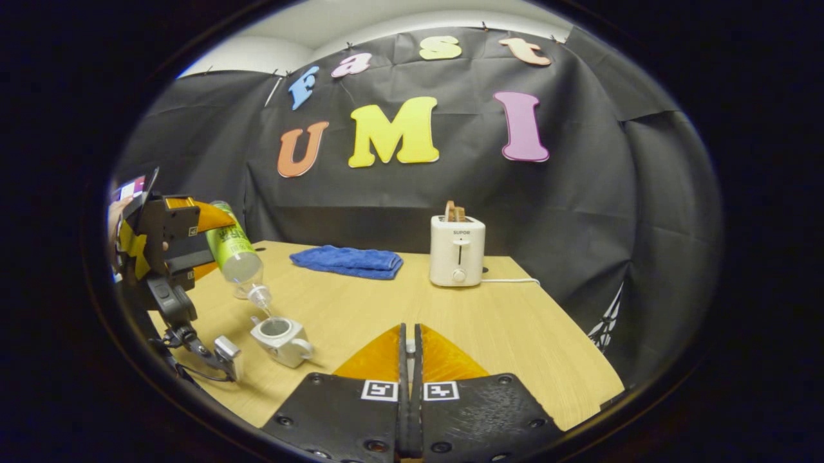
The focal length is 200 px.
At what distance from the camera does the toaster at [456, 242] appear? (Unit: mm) around 439 mm
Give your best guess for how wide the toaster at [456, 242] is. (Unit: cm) around 12.3 cm
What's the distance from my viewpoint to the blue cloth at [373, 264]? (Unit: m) around 0.554 m
